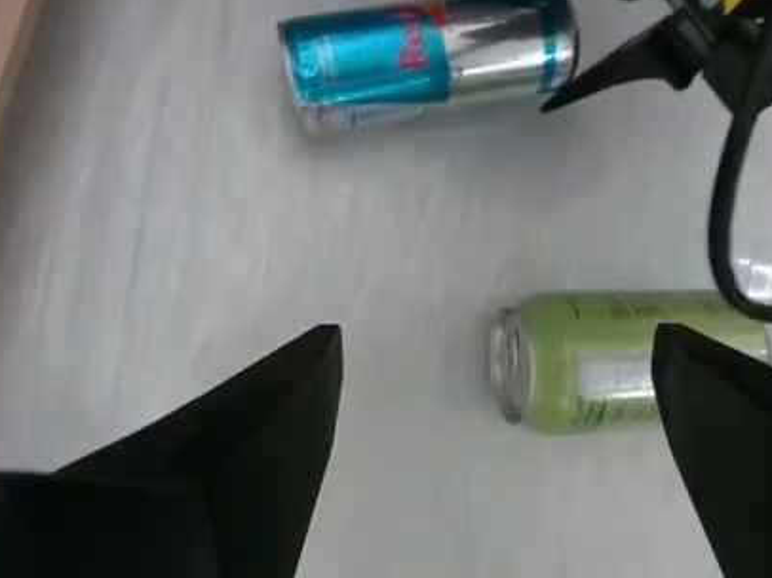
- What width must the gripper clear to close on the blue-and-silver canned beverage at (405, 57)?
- 4.6cm
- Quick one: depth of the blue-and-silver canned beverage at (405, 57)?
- 26.3cm
